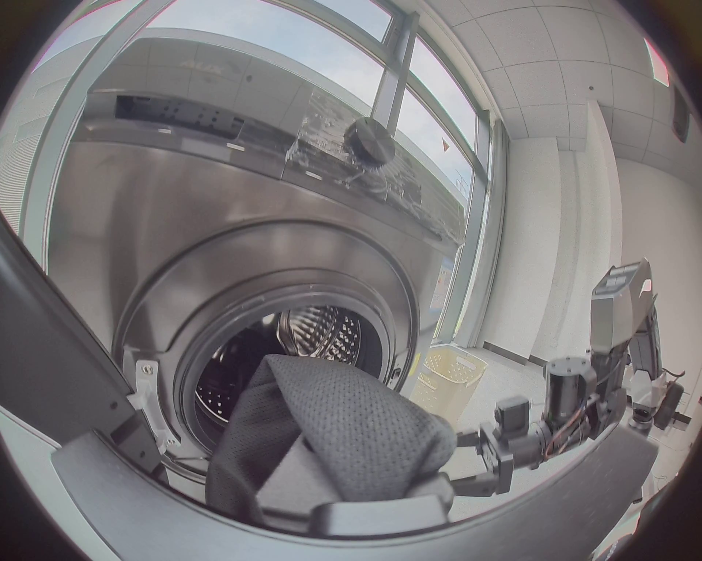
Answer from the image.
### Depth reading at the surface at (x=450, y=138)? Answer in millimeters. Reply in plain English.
It's 1364 mm away.

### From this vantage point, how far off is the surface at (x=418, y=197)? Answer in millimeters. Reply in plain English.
247 mm from the camera.

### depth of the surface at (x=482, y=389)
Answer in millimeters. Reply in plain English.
That's 1075 mm.

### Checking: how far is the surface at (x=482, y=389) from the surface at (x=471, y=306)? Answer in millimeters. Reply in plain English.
About 1046 mm apart.

